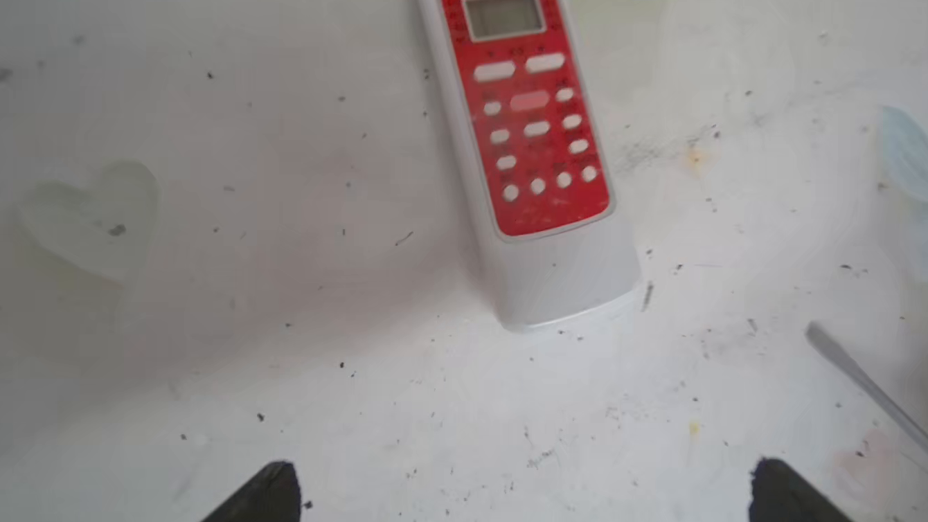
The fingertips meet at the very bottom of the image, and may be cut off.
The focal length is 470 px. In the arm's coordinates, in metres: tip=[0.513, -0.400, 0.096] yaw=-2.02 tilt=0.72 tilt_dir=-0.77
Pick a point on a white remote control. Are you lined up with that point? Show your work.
White remote control: pixel (552, 230)
Where the gripper would land, going straight down: (470, 427)
Gap right in the picture ~ 0.024 m
Gap up in the picture ~ 0.061 m
Picture right, in the arm's axes = (cos(yaw), sin(yaw)) = (cos(-2.02), sin(-2.02)) = (-0.434, -0.901)
Picture up, in the arm's axes = (-sin(yaw), cos(yaw)) = (0.901, -0.434)
Move = gap right * picture right + gap up * picture up = 0.024 * (-0.434, -0.901) + 0.061 * (0.901, -0.434) = (0.045, -0.048) m
Target = tip + move = (0.513, -0.400) + (0.045, -0.048) = (0.558, -0.448) m
Distance to move = sqrt(0.045**2 + (-0.048)**2) = 0.066 m
Lined up (within 0.02 m)? 0.066 >= 0.02, so no
